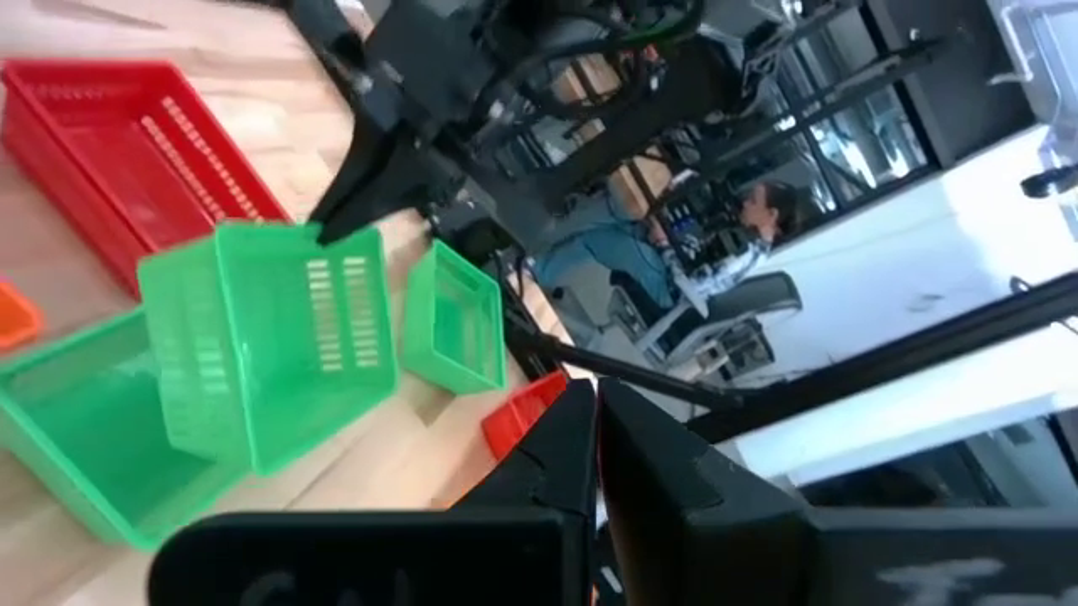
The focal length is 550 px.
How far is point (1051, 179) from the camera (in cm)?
375.5
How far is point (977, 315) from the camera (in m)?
0.608
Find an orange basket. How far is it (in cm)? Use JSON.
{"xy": [21, 317], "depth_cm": 26.6}
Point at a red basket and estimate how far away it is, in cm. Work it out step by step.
Position in the image: (113, 137)
Edges: (58, 208), (199, 101)
Apparent size = √((199 − 58)² + (208 − 101)²) = 177 px
Real size ≈ 12.0 cm
Depth = focal length × real size / apparent size = 550 × 12.0 / 177 = 37.3 cm
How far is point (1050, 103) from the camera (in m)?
3.650
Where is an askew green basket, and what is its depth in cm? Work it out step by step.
Position in the image: (263, 302)
Edges: (159, 361), (389, 329)
Apparent size = √((389 − 159)² + (361 − 329)²) = 232 px
Real size ≈ 12.7 cm
Depth = focal length × real size / apparent size = 550 × 12.7 / 232 = 30.1 cm
